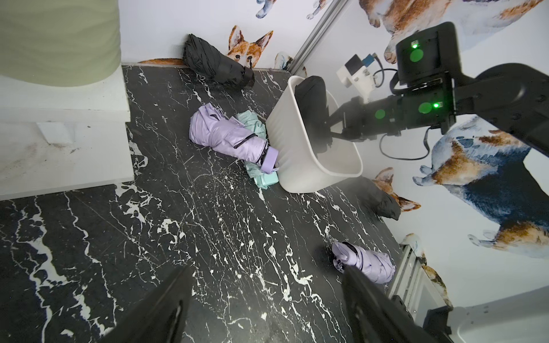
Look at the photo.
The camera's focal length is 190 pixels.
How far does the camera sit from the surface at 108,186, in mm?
285 mm

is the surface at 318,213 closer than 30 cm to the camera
no

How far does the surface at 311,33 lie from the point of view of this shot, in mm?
659 mm

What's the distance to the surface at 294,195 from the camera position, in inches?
18.5 in

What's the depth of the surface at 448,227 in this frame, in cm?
55.3 cm

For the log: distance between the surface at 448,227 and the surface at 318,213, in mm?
403 mm

